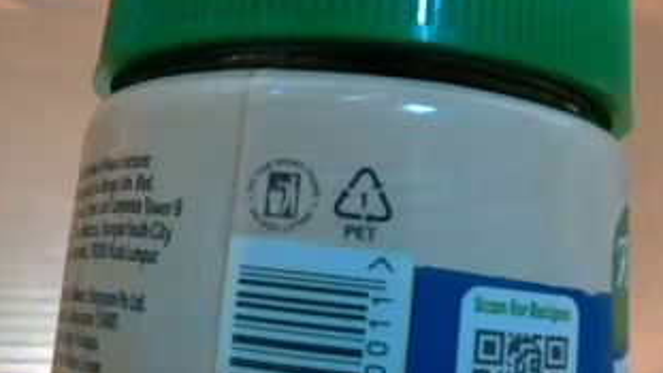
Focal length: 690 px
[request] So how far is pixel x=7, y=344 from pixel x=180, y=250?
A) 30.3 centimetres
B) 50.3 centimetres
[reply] A
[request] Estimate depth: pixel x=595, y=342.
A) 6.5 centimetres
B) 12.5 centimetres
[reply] A
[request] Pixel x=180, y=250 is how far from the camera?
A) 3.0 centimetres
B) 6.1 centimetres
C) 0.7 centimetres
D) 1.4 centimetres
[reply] B
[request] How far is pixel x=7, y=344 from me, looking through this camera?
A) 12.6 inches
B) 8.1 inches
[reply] A
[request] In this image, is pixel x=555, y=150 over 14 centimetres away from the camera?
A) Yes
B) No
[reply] B
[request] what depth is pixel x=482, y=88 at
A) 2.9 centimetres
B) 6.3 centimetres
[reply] B
